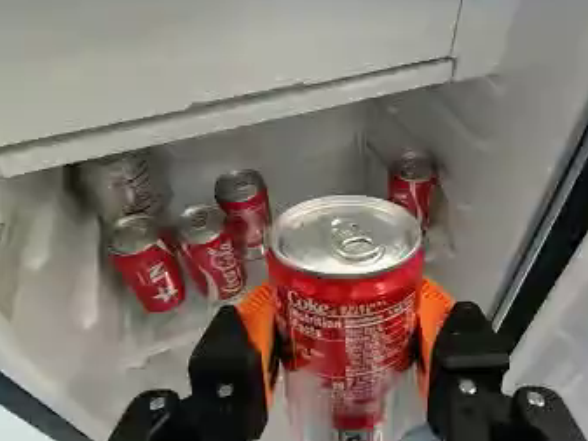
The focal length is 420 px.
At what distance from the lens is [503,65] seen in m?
0.334

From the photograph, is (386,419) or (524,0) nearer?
(386,419)

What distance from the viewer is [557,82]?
283 millimetres

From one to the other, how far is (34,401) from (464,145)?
42.5cm

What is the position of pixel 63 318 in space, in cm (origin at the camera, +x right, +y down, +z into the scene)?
(-17.5, 7.6, 34.6)

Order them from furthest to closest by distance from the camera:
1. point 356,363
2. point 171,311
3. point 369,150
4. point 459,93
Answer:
1. point 369,150
2. point 171,311
3. point 459,93
4. point 356,363

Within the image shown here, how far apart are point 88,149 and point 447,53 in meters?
0.271

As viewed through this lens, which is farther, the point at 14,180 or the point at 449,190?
the point at 449,190

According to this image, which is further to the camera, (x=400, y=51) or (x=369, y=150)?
(x=369, y=150)

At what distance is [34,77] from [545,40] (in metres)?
0.323

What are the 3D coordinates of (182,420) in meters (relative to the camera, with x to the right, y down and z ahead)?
(-0.032, 0.058, 0.126)

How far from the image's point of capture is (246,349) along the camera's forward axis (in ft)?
0.443

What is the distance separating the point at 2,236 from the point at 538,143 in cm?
39.0

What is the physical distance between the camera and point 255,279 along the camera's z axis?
493mm

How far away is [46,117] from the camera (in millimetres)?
249

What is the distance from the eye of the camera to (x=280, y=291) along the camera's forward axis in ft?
0.469

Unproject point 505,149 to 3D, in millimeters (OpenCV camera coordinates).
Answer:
(194, -66, 359)

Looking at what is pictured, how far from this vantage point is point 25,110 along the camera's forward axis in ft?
0.786

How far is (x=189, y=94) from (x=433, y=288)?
19.2 centimetres

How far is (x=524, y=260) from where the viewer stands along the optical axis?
39.9 cm

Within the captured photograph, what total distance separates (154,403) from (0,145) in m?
0.206

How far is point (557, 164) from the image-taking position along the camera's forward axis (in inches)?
12.14

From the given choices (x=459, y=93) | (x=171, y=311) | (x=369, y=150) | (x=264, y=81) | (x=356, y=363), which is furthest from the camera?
(x=369, y=150)
